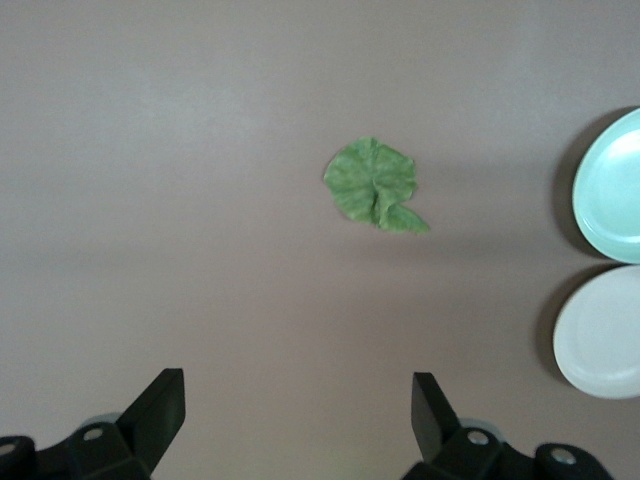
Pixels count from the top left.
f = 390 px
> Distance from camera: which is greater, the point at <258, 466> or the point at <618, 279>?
point at <258, 466>
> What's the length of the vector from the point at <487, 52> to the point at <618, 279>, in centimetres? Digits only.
34.8
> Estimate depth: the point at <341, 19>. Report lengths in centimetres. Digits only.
45.3
